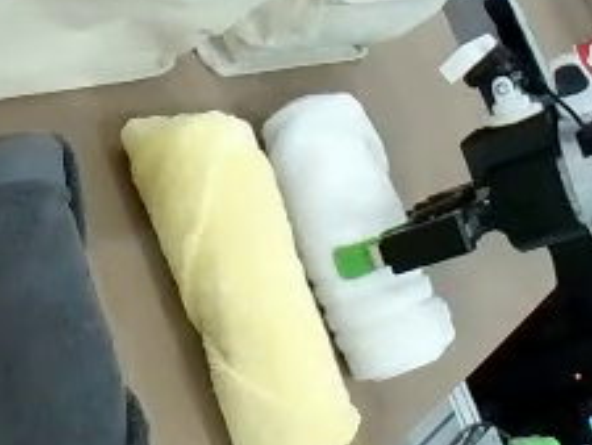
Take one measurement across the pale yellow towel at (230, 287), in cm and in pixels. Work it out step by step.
True size ≈ 6.9 cm
Endpoints: (186, 304), (297, 263)
Size in pixels = √((297 - 186)² + (304 - 263)²) = 118 px
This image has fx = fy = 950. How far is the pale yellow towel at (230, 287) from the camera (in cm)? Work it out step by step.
Distance = focal length · true size / size in pixels = 950 · 6.9 / 118 = 55.6 cm
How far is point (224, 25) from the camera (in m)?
0.60
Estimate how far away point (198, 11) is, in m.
0.55
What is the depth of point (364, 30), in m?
0.77
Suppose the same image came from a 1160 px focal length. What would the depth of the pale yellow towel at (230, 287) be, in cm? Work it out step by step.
Distance = focal length · true size / size in pixels = 1160 · 6.9 / 118 = 67.8 cm
